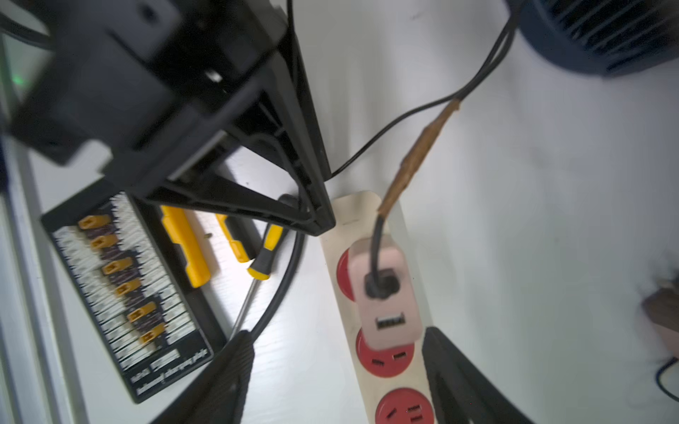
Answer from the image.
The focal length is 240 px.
Q: Say the depth of the spot at <530, 213>. Use centimeters. Format: JSON
A: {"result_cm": 18.3}
Q: How far from the camera would you say the spot at <119, 410> is (centimeters)? Format: JSON
A: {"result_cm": 18.4}
Q: Estimate depth: the spot at <427, 63>. Use centimeters. Format: JSON
A: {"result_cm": 18.2}
Q: How much distance lies between the spot at <138, 331> and the spot at <454, 268>, point to point (centimeters)? Format: JSON
A: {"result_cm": 23.5}
Q: What's the range from the camera to the spot at <454, 268> (centimeters)? Format: JSON
A: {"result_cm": 18.3}
Q: Tell me the distance from the viewpoint to the spot at <508, 33>. Use centimeters. Format: JSON
A: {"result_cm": 18.2}
